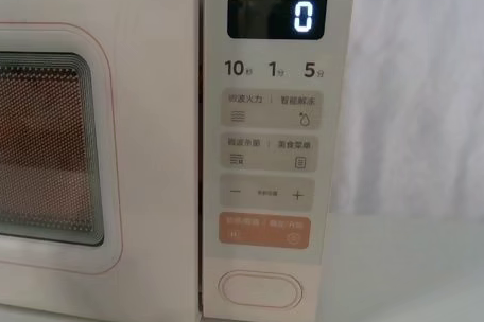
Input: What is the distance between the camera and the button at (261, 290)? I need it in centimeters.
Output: Its depth is about 29.2 cm.
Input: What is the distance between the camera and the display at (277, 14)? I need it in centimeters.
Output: Its depth is about 22.6 cm.
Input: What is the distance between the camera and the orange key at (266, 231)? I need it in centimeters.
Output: Its depth is about 27.4 cm.
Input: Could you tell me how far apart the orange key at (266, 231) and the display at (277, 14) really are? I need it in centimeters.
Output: I get 13.2 cm.
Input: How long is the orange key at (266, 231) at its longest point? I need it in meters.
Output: It's 0.059 m long.
